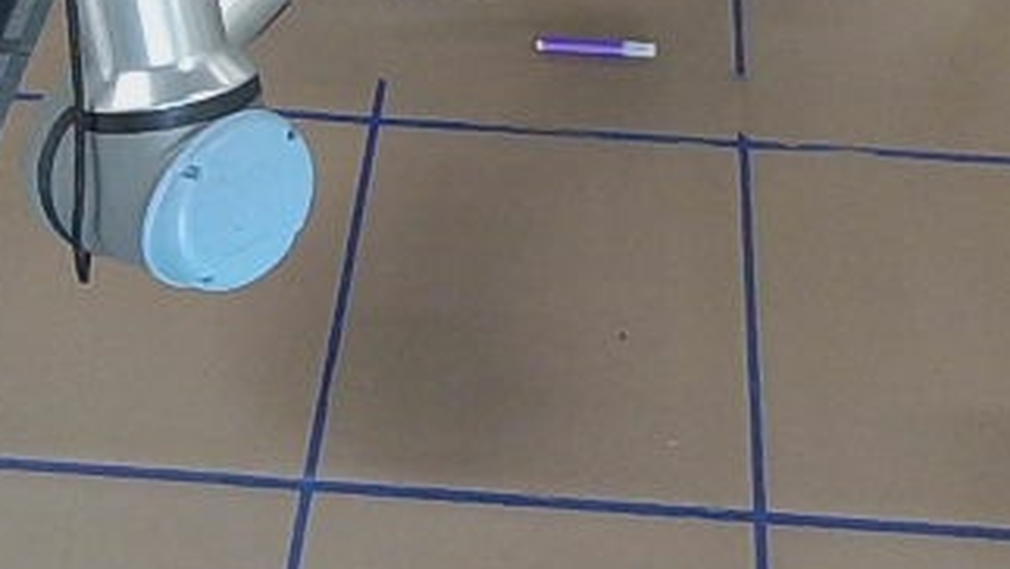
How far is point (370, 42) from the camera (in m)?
1.319
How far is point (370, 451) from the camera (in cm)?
104.3
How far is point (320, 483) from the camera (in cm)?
102.7
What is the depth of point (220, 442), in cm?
104.7
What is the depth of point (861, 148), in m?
1.236
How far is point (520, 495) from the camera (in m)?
1.020
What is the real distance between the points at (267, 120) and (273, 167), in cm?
3.2
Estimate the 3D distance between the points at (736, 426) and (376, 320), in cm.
35.6
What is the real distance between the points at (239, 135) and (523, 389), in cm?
47.8
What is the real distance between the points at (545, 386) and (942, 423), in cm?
36.8
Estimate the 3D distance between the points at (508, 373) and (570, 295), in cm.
10.3
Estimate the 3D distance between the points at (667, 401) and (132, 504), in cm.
48.9
